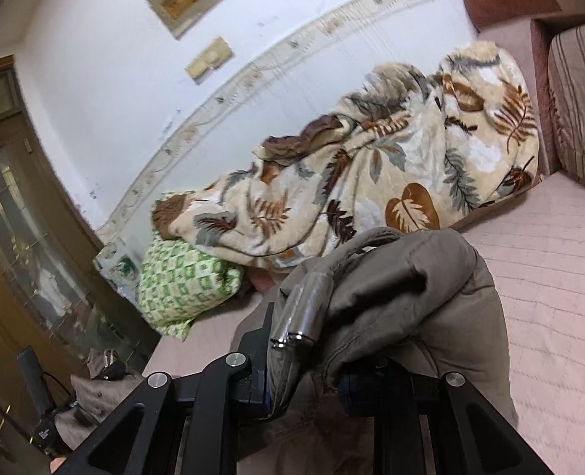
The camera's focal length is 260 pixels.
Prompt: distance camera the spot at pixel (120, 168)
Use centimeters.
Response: Approx. 97.2 cm.

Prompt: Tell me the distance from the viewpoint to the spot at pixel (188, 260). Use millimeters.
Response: Approx. 651 mm.

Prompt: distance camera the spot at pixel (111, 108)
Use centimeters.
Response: Approx. 82.4 cm.

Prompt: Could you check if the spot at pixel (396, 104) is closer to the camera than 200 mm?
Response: No.

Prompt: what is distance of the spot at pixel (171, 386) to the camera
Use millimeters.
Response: Approx. 63 mm.

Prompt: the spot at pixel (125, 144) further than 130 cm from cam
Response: No.

